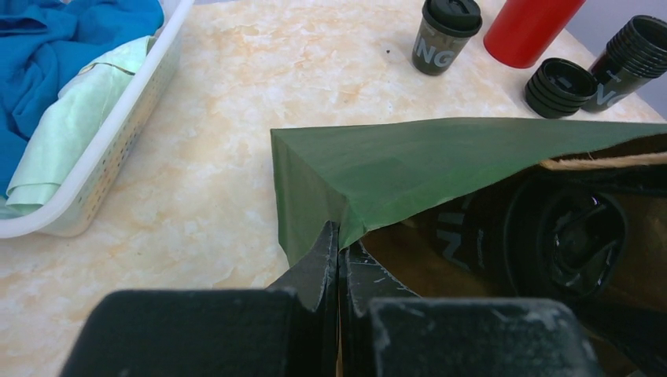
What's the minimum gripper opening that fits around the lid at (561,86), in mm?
101 mm or so.

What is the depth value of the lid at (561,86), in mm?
That's 540 mm.

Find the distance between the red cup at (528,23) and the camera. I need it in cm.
Its depth is about 54.9 cm.

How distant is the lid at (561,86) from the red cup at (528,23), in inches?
~4.5 in

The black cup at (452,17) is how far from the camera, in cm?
46.2 cm.

